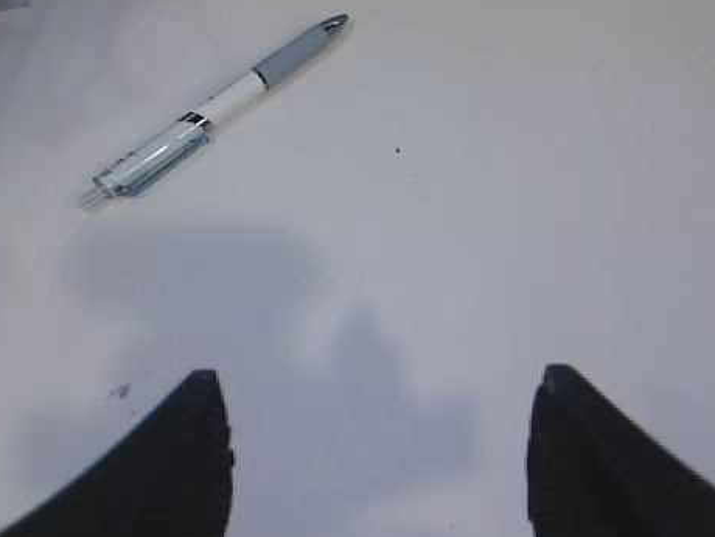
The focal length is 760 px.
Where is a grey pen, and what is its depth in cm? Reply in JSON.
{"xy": [151, 161], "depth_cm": 31.8}
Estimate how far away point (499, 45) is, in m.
0.37
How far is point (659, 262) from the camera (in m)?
0.33
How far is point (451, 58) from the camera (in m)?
0.36
